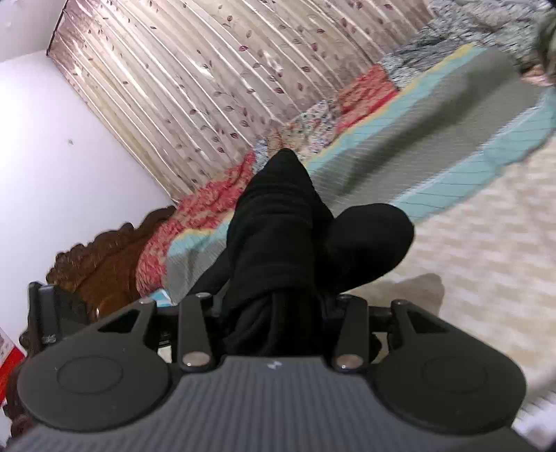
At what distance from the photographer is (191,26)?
1.047 metres

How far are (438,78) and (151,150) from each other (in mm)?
1633

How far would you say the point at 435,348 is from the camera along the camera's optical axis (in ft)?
0.179

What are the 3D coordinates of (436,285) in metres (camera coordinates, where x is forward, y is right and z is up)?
(0.247, 0.183, -0.067)

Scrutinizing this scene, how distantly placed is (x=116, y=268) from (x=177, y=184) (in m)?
0.709

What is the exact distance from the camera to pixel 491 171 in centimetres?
27.0

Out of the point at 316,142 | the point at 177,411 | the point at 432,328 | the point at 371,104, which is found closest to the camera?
the point at 177,411

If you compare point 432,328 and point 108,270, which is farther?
point 108,270

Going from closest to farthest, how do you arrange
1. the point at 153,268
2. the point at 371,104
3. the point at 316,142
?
the point at 371,104, the point at 316,142, the point at 153,268

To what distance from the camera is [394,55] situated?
78.2cm

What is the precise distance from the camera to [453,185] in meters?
0.327

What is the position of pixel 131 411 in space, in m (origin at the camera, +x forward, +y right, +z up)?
(0.036, -0.028, -0.036)

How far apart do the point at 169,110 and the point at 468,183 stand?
154.6cm

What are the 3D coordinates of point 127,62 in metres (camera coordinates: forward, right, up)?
(1.179, -0.907, 1.007)

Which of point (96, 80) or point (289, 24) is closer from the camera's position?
point (289, 24)

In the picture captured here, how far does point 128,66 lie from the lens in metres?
1.196

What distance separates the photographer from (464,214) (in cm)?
27.7

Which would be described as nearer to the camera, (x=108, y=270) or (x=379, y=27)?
(x=379, y=27)

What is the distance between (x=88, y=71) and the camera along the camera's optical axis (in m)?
1.191

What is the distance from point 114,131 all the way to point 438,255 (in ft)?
6.271

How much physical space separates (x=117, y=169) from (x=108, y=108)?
0.466 m

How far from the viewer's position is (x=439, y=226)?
30.3 cm

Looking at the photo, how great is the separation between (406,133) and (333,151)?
202 mm
